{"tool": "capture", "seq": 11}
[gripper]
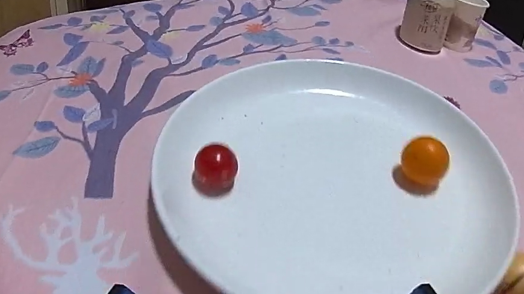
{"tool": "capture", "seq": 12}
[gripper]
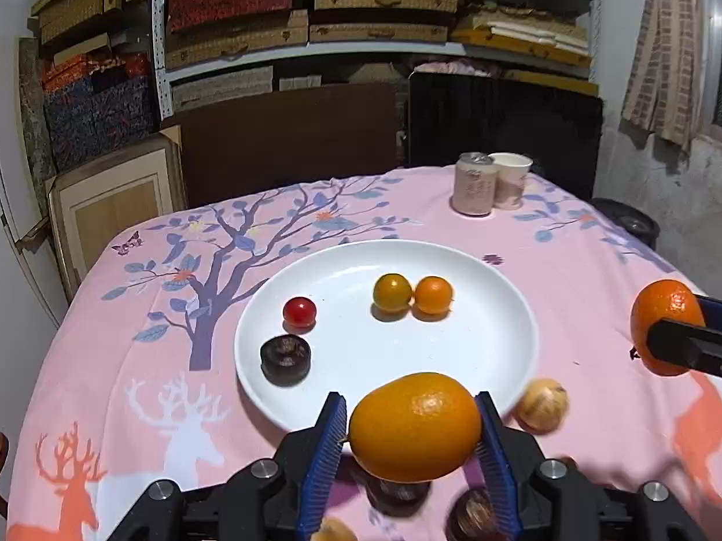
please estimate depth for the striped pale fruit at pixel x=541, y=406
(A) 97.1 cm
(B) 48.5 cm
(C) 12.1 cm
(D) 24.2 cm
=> D
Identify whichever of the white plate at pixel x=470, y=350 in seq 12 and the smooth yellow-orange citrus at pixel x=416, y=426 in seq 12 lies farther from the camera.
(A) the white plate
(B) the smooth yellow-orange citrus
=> A
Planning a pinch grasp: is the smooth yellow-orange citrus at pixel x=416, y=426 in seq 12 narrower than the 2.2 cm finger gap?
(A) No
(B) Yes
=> A
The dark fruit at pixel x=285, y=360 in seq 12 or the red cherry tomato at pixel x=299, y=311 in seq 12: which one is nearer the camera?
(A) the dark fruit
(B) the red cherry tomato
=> A
